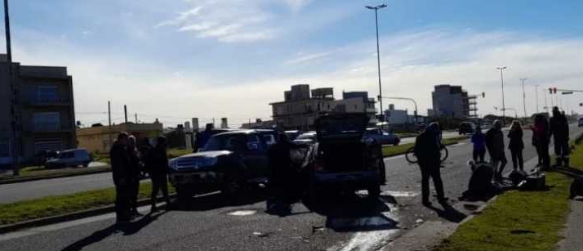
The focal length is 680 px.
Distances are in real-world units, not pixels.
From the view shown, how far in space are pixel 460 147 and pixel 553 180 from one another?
2623 cm

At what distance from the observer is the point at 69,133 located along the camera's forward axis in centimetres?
6543

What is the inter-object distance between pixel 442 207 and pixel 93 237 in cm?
650

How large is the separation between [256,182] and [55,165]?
3509 centimetres

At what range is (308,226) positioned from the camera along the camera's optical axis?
1136cm

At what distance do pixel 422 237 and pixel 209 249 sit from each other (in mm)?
2981

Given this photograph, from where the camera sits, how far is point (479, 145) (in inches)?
856

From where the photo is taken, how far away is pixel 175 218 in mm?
13125

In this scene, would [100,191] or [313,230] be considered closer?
[313,230]

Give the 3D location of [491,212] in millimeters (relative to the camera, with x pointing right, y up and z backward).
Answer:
(3314, -1437, -11333)

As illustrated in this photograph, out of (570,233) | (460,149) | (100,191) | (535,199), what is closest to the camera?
(570,233)

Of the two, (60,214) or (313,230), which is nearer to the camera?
(313,230)

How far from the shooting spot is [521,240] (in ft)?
28.3

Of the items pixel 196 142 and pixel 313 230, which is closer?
pixel 313 230

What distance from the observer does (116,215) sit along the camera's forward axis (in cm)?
1398

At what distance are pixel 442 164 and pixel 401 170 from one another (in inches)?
99.6

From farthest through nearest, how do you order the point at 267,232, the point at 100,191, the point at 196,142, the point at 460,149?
the point at 460,149
the point at 196,142
the point at 100,191
the point at 267,232

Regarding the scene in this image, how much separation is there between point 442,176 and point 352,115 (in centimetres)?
580

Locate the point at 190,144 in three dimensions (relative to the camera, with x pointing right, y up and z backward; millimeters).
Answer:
(-8914, -1662, -60049)

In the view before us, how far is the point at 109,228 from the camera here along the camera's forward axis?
12.2 meters

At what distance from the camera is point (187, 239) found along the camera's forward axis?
10328 mm

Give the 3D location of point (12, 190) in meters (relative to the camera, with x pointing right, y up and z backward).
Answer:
(-9.78, -2.29, -23.75)

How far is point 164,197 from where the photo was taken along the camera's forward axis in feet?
52.9
